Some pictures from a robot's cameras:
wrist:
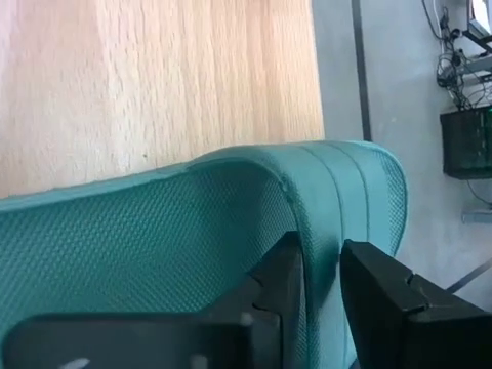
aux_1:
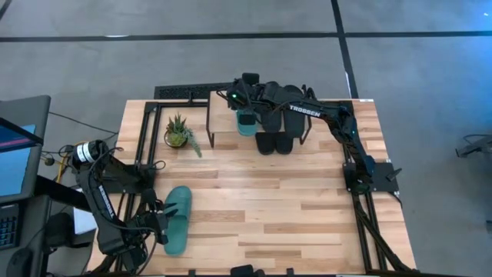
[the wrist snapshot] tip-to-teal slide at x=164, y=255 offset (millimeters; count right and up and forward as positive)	-53, -7, 2
